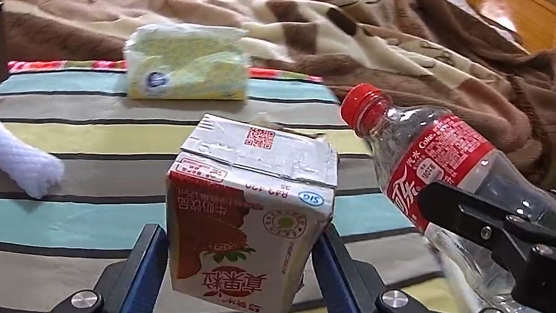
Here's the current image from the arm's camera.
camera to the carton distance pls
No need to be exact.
0.10 metres
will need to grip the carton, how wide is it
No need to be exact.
0.05 metres
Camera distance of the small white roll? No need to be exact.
0.24 metres
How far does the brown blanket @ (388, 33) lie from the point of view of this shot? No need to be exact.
0.90 metres
